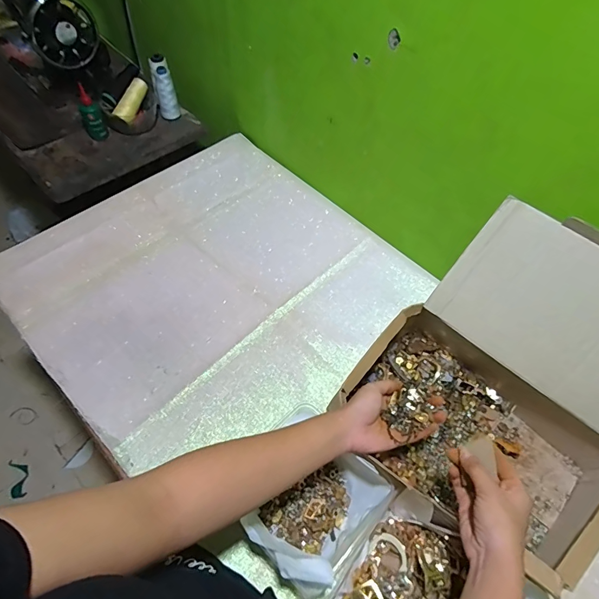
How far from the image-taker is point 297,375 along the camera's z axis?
0.628 m

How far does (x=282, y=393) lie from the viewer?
1.995ft

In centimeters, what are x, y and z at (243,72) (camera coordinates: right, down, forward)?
(-11.8, -47.7, 82.7)

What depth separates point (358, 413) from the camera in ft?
1.489

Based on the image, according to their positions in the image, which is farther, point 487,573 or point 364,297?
point 364,297

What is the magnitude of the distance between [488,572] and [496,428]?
275 mm

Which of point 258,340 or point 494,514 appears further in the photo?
point 258,340

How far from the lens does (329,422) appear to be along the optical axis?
44.1 cm

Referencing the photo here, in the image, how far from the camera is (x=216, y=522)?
0.350 meters

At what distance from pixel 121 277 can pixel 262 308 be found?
265 millimetres

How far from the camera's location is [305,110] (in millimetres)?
754

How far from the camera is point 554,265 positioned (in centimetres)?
52.9

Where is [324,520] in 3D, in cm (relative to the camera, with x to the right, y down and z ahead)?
(3.2, 28.2, 50.4)

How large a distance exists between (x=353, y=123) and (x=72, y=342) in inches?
23.67

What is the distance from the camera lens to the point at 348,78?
643 millimetres

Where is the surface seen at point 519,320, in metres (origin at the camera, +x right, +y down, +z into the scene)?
(0.301, 0.029, 0.542)

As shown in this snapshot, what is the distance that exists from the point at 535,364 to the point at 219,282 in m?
0.512

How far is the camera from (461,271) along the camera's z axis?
0.558 m

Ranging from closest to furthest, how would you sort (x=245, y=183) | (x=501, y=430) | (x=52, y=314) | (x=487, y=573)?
(x=487, y=573) → (x=501, y=430) → (x=52, y=314) → (x=245, y=183)

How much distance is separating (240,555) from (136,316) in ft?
1.316

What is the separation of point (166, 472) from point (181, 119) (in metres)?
0.918

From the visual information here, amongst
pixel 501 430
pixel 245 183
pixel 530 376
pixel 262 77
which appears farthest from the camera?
pixel 245 183

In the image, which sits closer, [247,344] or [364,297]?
[247,344]
